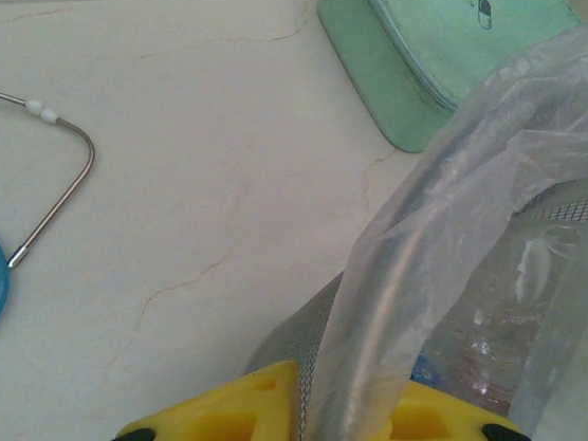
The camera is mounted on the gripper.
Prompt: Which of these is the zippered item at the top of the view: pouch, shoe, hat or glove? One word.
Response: Pouch

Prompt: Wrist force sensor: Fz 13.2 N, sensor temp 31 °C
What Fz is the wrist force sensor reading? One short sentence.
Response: The wrist force sensor reads an Fz of 13.2 N.

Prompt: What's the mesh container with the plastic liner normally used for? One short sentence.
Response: It's normally used to hold rubbish.

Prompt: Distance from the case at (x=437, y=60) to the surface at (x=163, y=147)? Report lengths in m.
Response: 0.261 m

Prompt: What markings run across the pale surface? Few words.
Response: Thin brownish, crack-like veins

